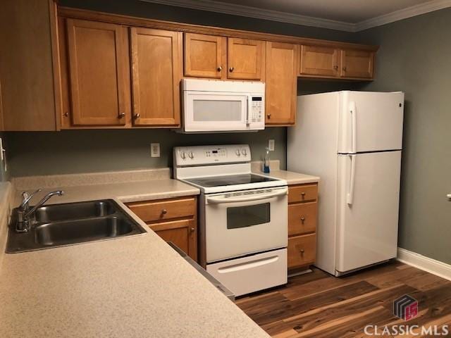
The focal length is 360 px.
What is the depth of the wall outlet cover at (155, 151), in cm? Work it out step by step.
Opposite edges: (155, 143), (155, 157)
Real size: about 12.2 cm
Size in pixels = 157 - 143 = 14 px
Distance = focal length * real size / size in pixels = 360 * 12.2 / 14 = 313.7 cm
